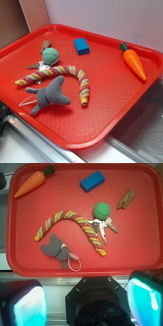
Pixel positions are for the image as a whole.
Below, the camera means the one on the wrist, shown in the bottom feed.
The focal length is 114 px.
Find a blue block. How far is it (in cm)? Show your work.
Pixel: (92, 181)
Edge pixels: (82, 188), (102, 174)
Apparent size = √((102 - 82)² + (188 - 174)²) = 24 px
Actual size ≈ 6.3 cm
Depth = focal length · actual size / apparent size = 114 · 6.3 / 24 = 29.9 cm
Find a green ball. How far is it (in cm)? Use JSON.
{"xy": [102, 210], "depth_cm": 26.0}
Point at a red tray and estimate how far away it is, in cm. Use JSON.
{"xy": [142, 256], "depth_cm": 28.4}
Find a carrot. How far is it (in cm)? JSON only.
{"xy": [32, 183], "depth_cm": 27.6}
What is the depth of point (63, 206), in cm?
28.8
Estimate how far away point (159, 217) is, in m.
0.289
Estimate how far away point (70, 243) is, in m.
0.281
